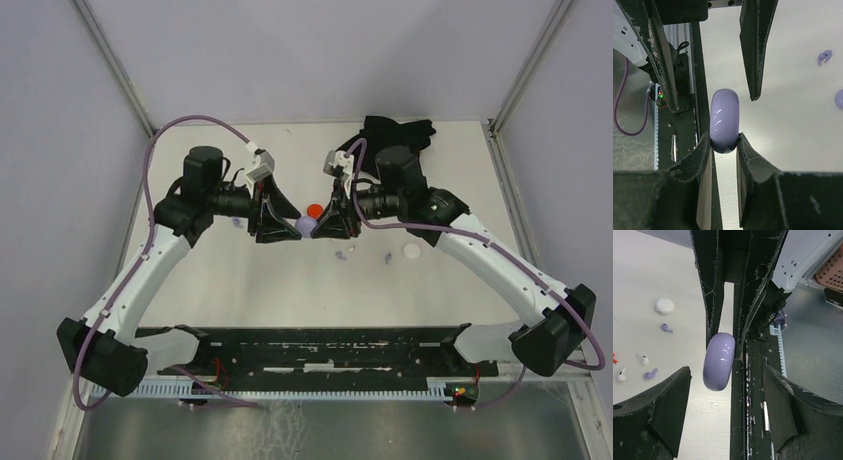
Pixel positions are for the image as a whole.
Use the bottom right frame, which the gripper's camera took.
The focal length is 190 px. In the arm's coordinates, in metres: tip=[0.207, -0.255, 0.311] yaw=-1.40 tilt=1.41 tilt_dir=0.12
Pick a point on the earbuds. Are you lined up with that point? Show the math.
Earbuds: at (650, 373)
Spot straight below the gripper: (725, 368)
Gap right in the image: about -0.090 m
Gap up in the image: about 0.097 m, after correcting for the viewing angle (in raw pixels, the point is below the landing spot)
Image right, in the arm's axes = (cos(yaw), sin(yaw)) = (cos(-1.40), sin(-1.40)) = (0.170, -0.985)
Image up, in the arm's axes = (-sin(yaw), cos(yaw)) = (0.985, 0.170)
Move = gap right * image right + gap up * image up = -0.090 * (0.170, -0.985) + 0.097 * (0.985, 0.170) = (0.080, 0.105) m
Target = tip + move = (0.207, -0.255) + (0.080, 0.105) = (0.287, -0.150) m
Distance to move = sqrt(0.080^2 + 0.105^2) = 0.132 m
Lined up (within 0.02 m)? 0.132 >= 0.02, so no
